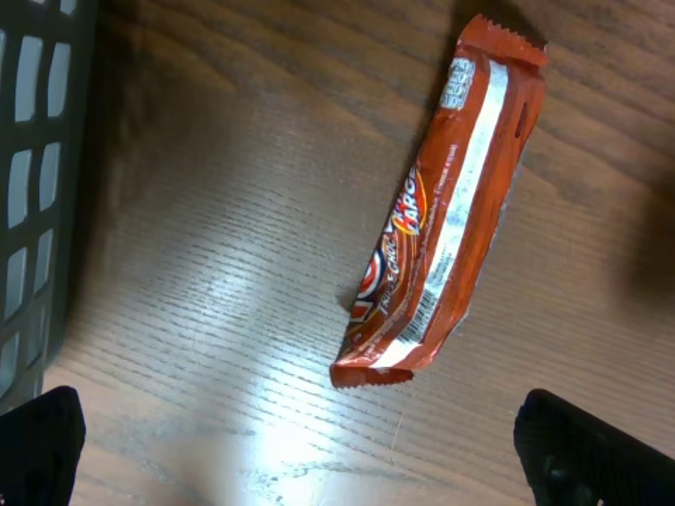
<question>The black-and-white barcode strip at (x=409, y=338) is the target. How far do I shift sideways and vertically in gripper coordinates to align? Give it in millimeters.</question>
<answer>right: 53 mm and down: 54 mm</answer>
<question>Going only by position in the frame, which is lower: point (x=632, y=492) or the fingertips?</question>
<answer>point (x=632, y=492)</answer>
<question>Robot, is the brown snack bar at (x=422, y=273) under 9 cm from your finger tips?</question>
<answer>no</answer>
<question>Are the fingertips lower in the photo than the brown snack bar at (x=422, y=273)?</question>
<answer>yes</answer>
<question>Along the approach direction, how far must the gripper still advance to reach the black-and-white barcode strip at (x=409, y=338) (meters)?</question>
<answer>0.100 m</answer>
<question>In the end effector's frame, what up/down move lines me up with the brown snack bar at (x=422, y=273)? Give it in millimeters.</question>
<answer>down: 26 mm</answer>
